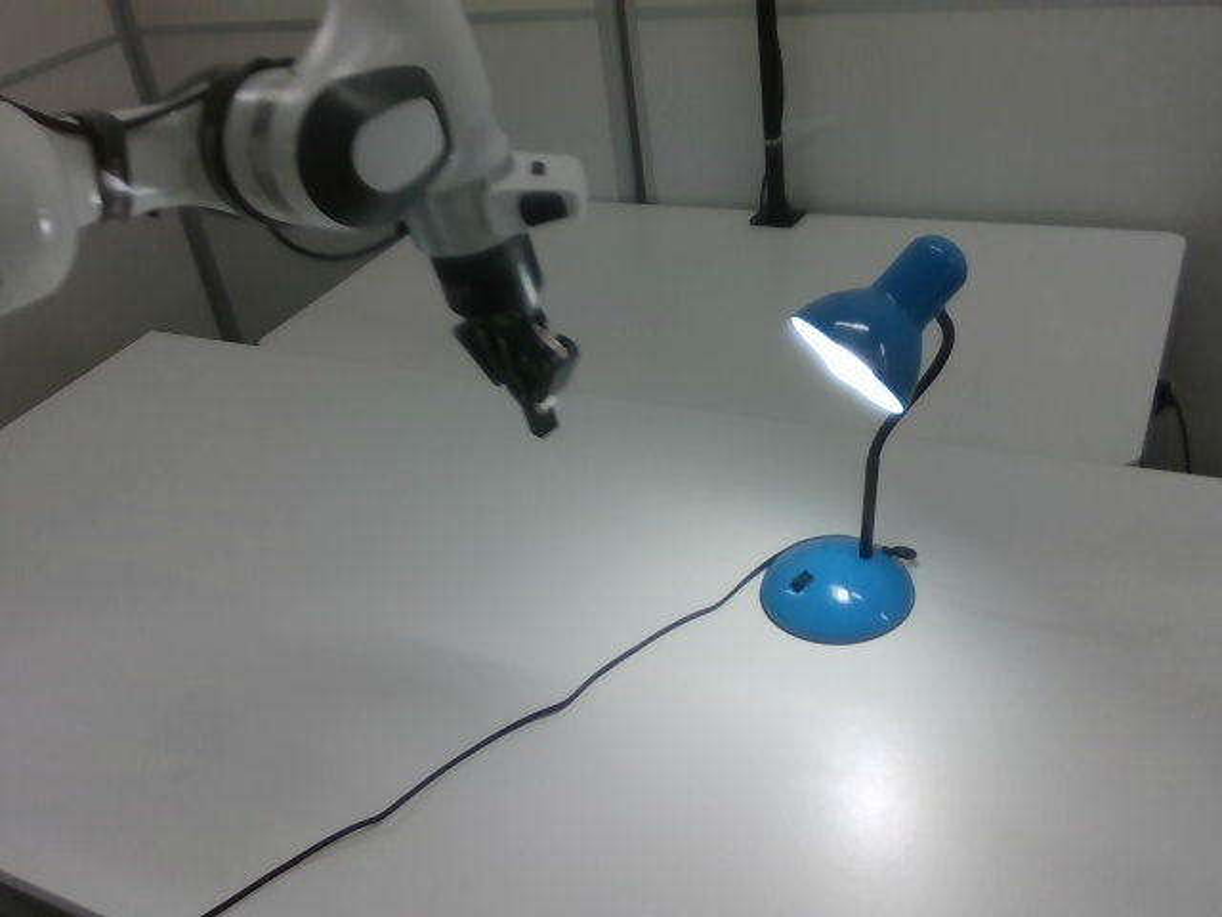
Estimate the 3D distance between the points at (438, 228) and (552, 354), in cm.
12.3
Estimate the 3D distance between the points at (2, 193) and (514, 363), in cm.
40.4
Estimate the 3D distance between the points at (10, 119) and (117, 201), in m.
0.148
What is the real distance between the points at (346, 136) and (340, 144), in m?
0.006
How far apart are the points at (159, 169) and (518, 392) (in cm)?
31.0
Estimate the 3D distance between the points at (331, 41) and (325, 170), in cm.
8.7
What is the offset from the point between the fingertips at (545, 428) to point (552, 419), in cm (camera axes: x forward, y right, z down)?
-1.4, 0.7, -0.7
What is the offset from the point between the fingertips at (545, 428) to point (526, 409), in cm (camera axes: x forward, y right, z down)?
-2.0, -1.4, -1.5
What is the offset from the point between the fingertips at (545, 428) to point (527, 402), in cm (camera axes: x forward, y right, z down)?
-2.9, -1.2, -2.0
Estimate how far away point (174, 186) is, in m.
0.732
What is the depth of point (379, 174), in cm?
69.7
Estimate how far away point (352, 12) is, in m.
0.706
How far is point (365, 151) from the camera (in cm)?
68.7
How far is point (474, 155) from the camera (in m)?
0.771
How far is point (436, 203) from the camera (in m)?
0.779
